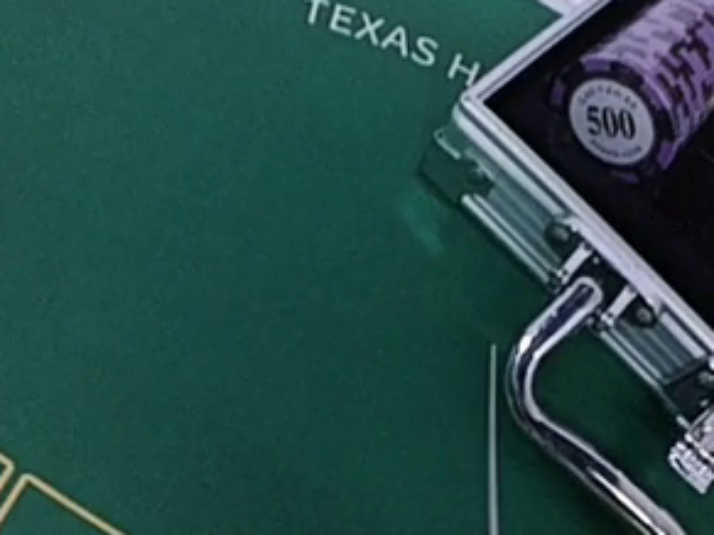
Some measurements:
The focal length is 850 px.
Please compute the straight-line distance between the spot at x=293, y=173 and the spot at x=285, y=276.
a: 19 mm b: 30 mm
b
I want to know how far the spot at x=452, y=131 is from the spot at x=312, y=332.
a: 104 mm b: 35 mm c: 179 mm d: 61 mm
d
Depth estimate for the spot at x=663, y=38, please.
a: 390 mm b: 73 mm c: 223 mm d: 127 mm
c
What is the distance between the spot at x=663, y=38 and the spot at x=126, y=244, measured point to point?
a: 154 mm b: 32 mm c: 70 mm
a
